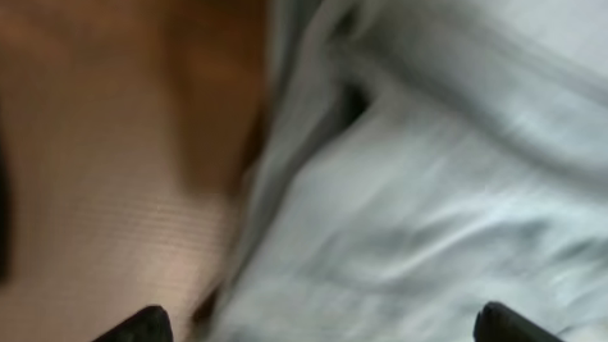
the point at (152, 293) camera depth = 16.9 centimeters.
the point at (67, 285) camera depth = 16.4 centimeters.
the point at (552, 282) camera depth = 19.1 centimeters.
the point at (439, 44) camera depth = 16.2 centimeters.
the point at (12, 186) camera depth = 15.4 centimeters.
the point at (508, 144) camera depth = 17.4 centimeters.
depth to the point at (490, 259) = 18.5 centimeters.
